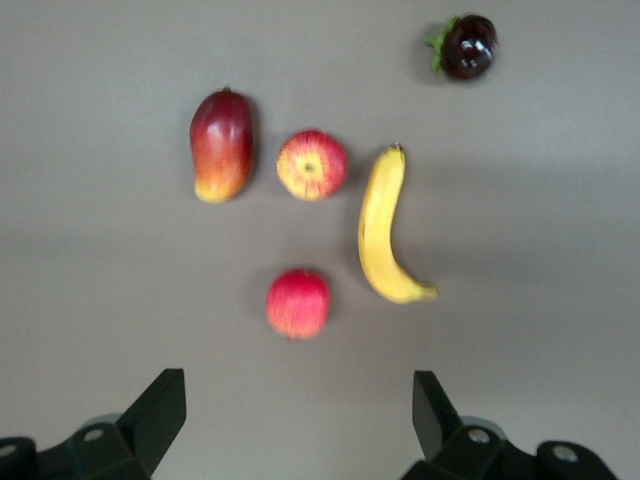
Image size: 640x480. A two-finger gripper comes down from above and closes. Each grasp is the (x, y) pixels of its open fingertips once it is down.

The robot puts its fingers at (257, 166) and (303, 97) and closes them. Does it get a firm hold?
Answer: No

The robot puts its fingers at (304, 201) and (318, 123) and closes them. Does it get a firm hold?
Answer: Yes

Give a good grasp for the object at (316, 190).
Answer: [[282, 134], [341, 193]]

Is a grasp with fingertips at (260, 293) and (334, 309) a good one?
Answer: Yes

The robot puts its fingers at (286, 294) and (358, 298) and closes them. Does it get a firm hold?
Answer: No

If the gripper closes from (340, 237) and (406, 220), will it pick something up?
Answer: Yes

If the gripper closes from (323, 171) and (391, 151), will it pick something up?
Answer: No

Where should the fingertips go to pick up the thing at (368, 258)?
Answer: [[348, 243], [397, 229]]

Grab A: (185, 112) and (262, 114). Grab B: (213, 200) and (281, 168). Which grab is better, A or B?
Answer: A

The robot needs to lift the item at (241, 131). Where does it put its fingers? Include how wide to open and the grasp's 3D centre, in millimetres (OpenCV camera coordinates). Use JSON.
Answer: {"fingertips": [[186, 145], [262, 146]], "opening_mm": 85, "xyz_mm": [-110, -109, 430]}

